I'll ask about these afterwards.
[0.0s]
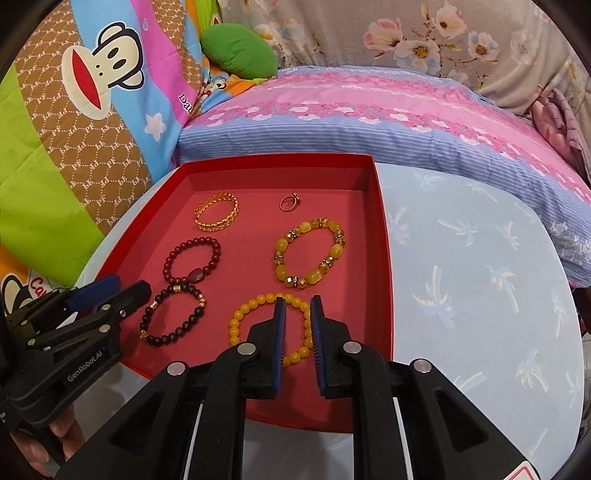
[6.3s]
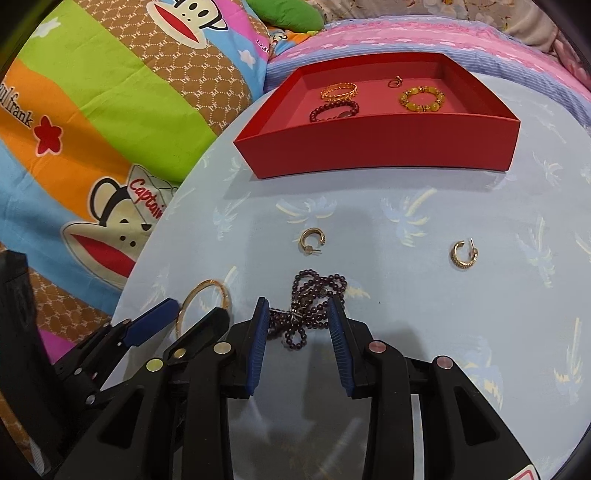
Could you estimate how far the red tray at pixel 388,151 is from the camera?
Approximately 155 mm.
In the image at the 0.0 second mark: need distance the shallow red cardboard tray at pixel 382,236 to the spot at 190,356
Approximately 170 mm.
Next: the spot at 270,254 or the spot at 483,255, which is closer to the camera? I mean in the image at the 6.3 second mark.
The spot at 483,255.
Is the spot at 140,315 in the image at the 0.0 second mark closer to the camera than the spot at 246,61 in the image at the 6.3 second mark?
Yes.
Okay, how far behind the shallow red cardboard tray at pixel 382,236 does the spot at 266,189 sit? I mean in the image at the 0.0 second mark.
Approximately 125 mm.
